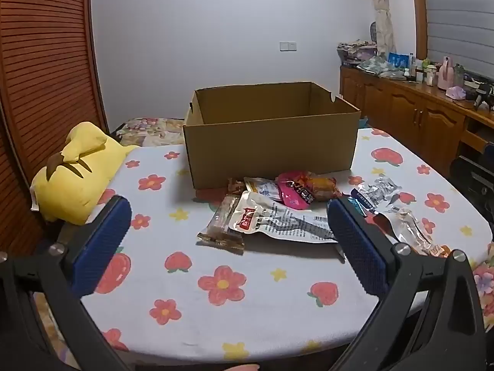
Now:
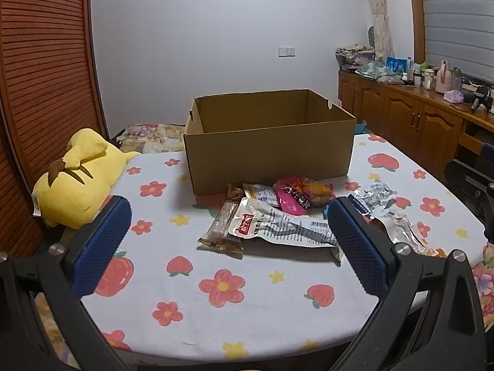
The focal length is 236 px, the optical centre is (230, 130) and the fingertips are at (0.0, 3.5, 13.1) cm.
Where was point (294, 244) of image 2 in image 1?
[297, 240]
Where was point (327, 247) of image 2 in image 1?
[331, 242]
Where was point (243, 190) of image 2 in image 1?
[244, 184]
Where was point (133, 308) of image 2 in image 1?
[131, 306]
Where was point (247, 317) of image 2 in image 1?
[248, 316]
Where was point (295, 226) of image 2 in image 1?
[298, 220]
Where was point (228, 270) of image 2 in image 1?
[228, 267]
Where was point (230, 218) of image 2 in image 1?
[231, 213]
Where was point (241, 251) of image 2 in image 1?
[242, 247]
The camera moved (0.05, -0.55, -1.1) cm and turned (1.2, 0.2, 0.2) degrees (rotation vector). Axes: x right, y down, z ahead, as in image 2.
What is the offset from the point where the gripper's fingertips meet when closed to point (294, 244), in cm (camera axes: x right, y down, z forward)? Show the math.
Same point in image 1: (297, 240)
Lens distortion: too large to triangulate
Depth ≈ 27.0 cm
Right of the camera ≈ 8.2 cm
Down from the camera ≈ 14.7 cm
From the fingertips = (right, down, depth) - fingertips = (8.2, 14.7, 27.0) - (0.0, 3.5, 13.1) = (8.2, 11.2, 13.9) cm
Would the fingertips close on that exact spot? no
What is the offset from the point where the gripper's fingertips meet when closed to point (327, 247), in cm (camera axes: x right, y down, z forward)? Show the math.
Same point in image 1: (331, 242)
Lens distortion: too large to triangulate
Depth ≈ 27.9 cm
Right of the camera ≈ 13.5 cm
Down from the camera ≈ 16.2 cm
From the fingertips = (right, down, depth) - fingertips = (13.5, 16.2, 27.9) - (0.0, 3.5, 13.1) = (13.5, 12.7, 14.8) cm
Would the fingertips close on that exact spot? no
